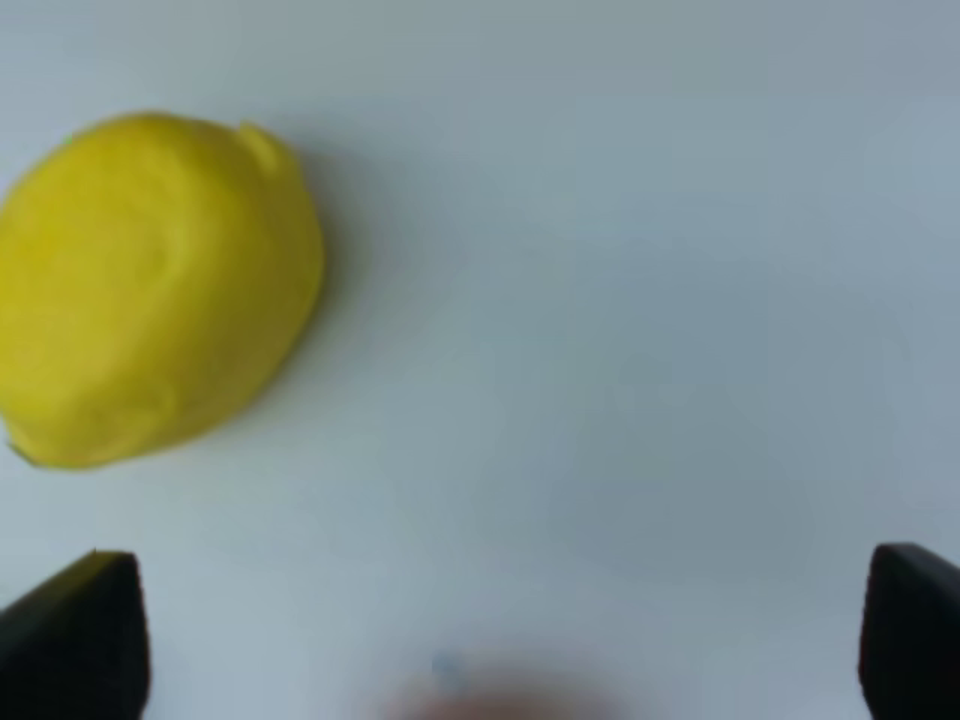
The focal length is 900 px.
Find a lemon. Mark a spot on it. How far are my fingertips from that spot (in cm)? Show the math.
Where the fingertips would meet: pixel (514, 599), depth ≈ 12.0 cm
Lemon: pixel (161, 243), depth ≈ 17.6 cm
Ahead = object depth - fingertip depth = 17.6 - 12.0 = 5.6 cm
Right of the fingertips ≈ -6.6 cm
Down from the fingertips ≈ -5.5 cm
Total distance = √(ahead² + right² + down²) = √(5.6² + (-6.6)² + (-5.5)²) = 10.3 cm
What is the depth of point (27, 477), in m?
0.23
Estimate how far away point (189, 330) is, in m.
0.18
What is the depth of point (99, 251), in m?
0.18
